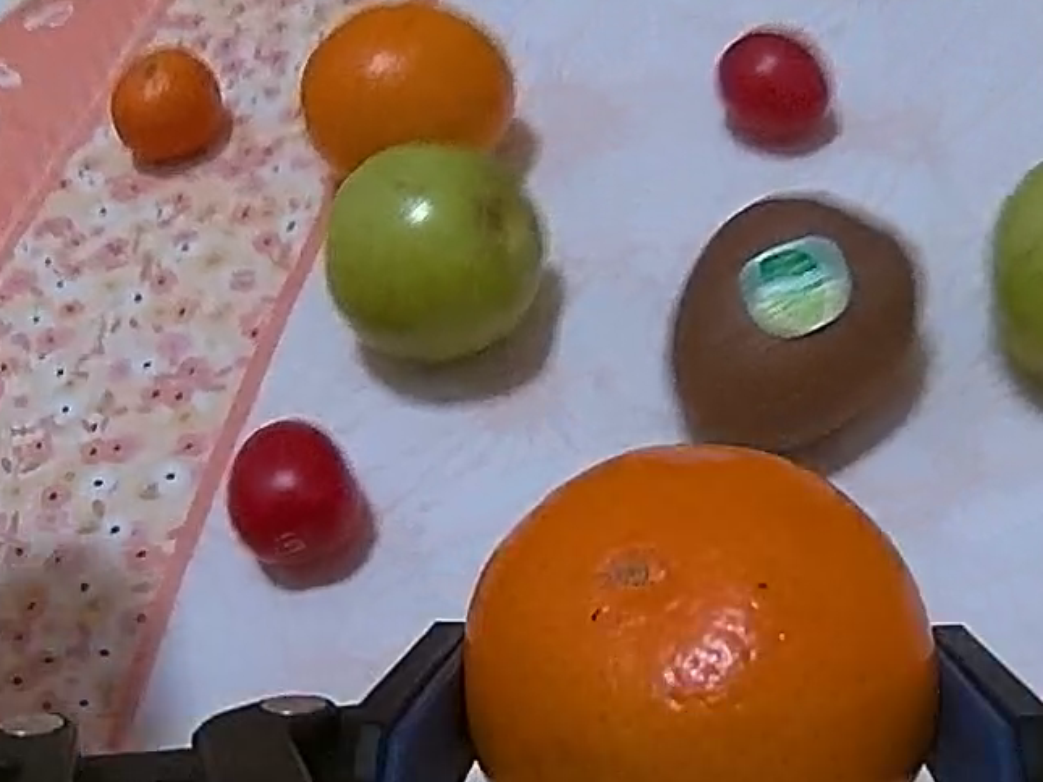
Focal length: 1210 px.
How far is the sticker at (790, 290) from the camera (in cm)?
24.8
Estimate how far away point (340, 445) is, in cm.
28.1
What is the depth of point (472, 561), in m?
0.259
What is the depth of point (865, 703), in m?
0.115
